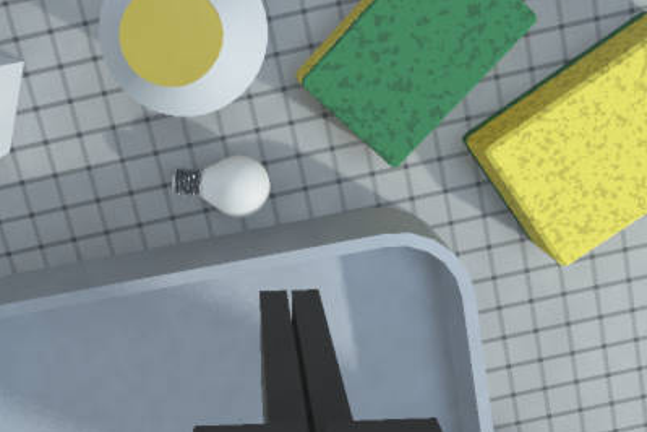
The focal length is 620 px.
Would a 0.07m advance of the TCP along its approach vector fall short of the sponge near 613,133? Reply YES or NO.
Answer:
YES.
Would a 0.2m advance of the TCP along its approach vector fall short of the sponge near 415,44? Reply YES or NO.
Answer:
NO.
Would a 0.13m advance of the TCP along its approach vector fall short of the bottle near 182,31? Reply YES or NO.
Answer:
NO.
